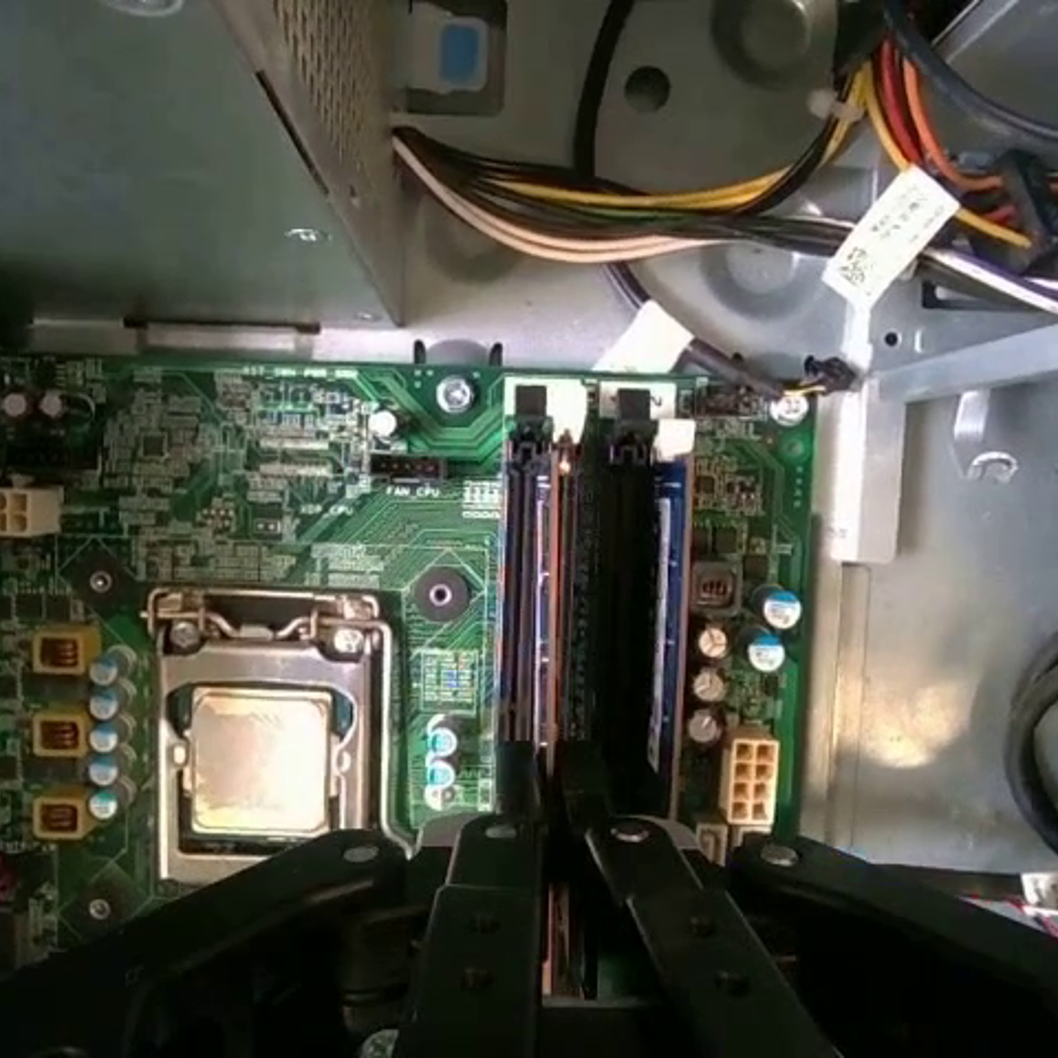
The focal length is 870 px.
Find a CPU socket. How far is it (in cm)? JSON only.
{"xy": [274, 677], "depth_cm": 18.9}
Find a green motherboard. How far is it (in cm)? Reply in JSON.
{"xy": [133, 622], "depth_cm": 19.2}
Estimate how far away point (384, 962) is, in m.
0.11
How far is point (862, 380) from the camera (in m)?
0.19
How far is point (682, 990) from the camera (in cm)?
7.7
